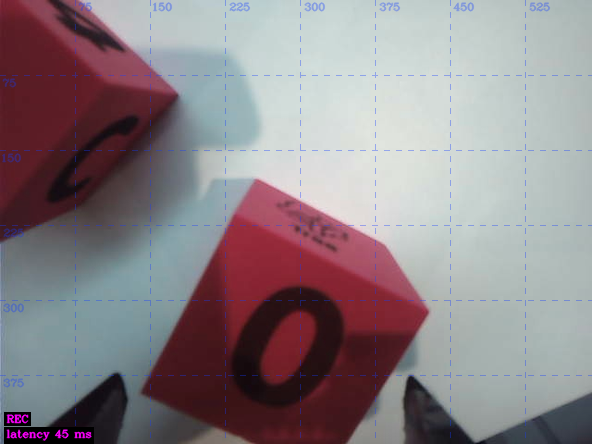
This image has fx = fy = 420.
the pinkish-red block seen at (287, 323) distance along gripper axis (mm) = 9
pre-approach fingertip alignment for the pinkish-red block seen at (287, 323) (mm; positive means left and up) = -6, 12
